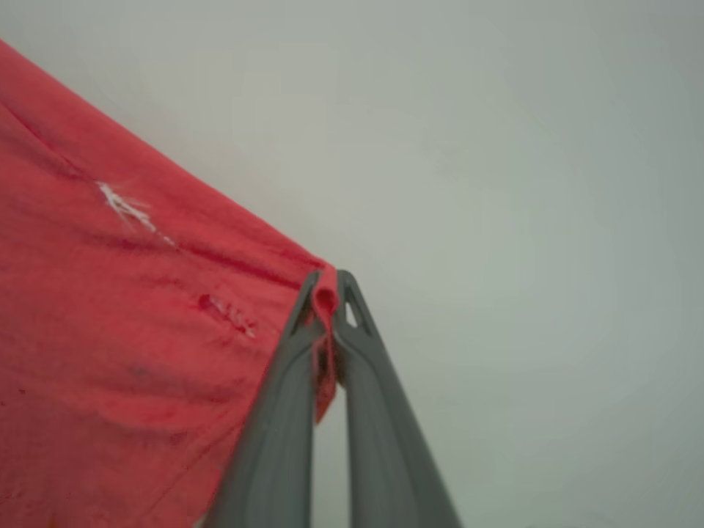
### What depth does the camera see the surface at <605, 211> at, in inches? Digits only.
11.8

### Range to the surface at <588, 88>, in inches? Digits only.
11.0

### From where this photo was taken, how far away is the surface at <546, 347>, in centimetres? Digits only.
33.7

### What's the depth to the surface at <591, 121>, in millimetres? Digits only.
285

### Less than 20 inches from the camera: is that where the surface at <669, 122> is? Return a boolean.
true

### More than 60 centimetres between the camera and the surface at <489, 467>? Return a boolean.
false

